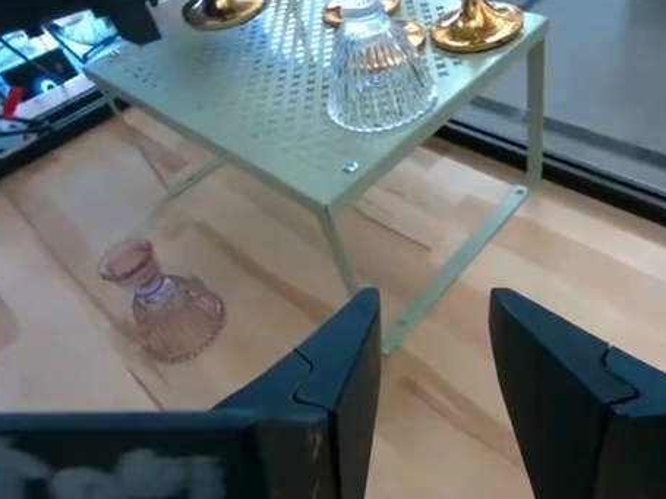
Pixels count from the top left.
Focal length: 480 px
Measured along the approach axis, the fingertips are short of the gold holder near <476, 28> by 25.6 centimeters.
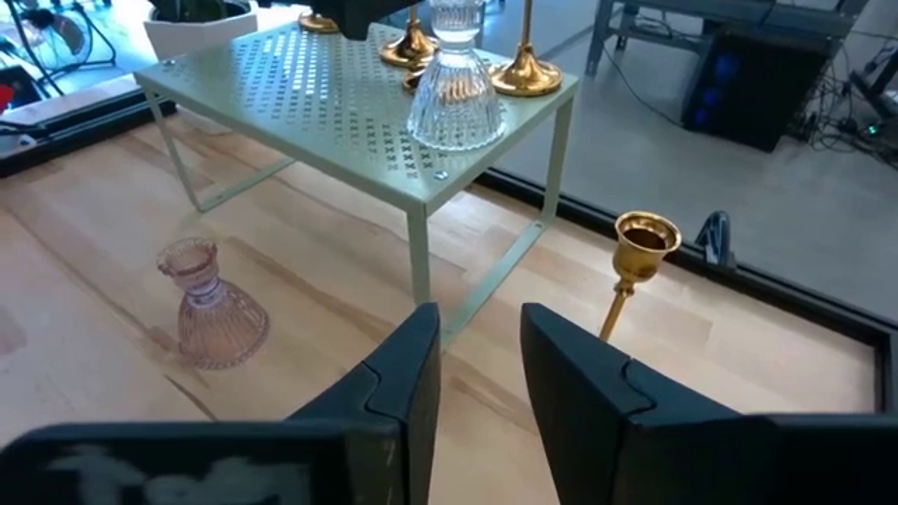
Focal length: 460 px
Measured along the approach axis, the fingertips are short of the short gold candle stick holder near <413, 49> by 35.8 centimeters.
